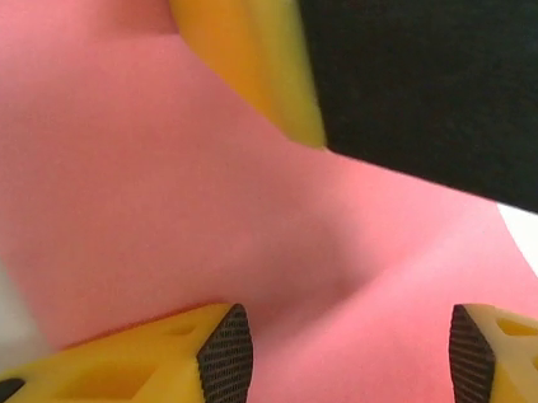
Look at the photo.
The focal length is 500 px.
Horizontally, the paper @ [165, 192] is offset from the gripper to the left.
